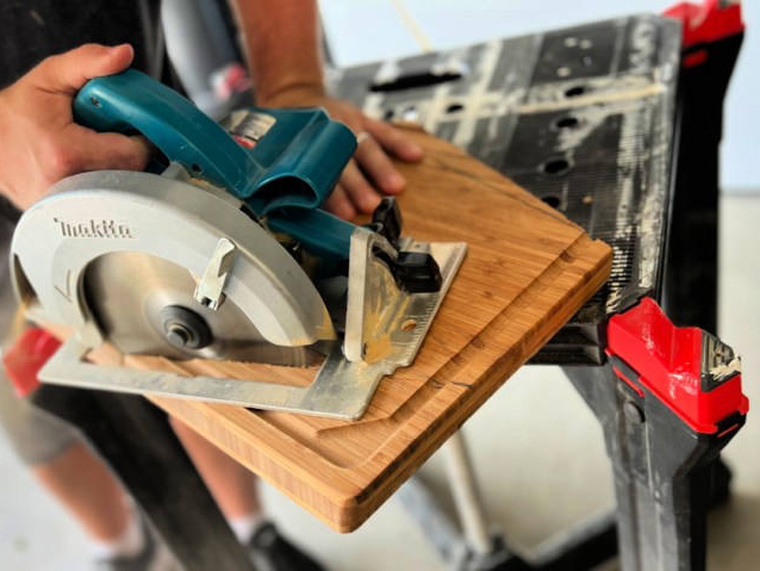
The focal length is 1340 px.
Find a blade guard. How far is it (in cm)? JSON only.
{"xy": [160, 235], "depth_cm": 88.5}
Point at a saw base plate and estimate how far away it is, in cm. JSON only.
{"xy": [311, 399], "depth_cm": 91.3}
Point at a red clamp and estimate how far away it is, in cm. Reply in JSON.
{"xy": [678, 367], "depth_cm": 85.7}
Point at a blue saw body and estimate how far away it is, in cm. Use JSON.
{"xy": [237, 157], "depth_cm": 94.5}
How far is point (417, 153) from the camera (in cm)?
113.2
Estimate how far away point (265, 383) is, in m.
0.947
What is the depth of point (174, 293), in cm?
94.3
